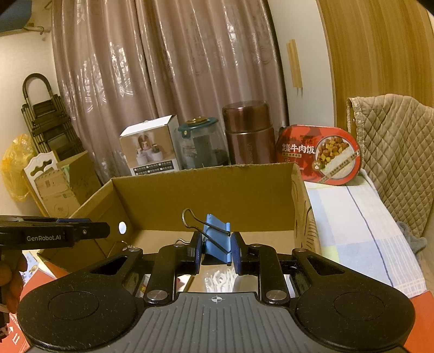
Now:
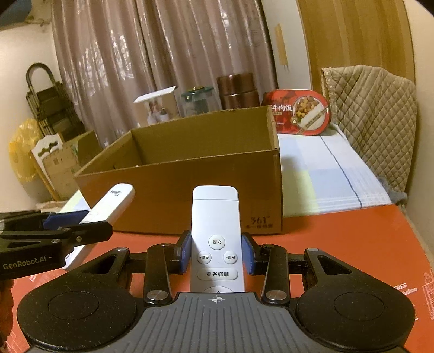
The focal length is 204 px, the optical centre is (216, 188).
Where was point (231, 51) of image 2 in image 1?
[238, 69]
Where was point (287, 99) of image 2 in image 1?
[309, 138]
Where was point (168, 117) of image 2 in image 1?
[162, 156]
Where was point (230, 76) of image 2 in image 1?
[239, 109]
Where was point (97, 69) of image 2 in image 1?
[95, 84]
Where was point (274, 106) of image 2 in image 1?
[293, 147]
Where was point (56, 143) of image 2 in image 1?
[50, 161]
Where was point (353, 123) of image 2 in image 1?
[380, 166]
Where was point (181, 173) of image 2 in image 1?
hidden
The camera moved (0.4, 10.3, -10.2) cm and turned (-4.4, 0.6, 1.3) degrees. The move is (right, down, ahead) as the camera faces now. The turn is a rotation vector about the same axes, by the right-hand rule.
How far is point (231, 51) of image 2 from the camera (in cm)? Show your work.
Same point in image 1: (238, 69)
Lens distortion: too large to triangulate
Depth ≈ 114.7 cm
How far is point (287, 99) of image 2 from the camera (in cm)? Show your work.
Same point in image 1: (309, 138)
Lens distortion: too large to triangulate
Depth ≈ 51.2 cm
